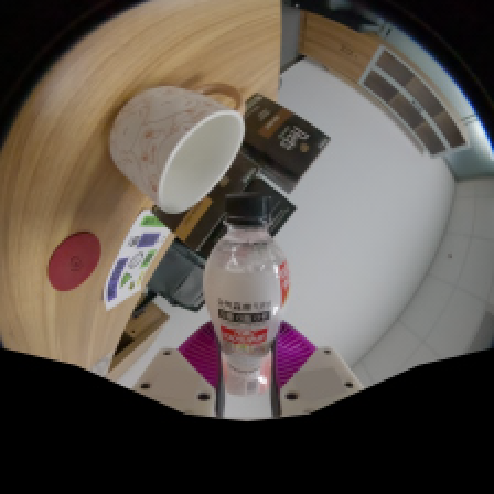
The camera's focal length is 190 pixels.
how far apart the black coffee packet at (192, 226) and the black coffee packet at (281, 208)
0.12 m
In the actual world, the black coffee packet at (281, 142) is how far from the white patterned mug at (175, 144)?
0.21 m
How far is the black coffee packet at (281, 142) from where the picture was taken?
0.25 m
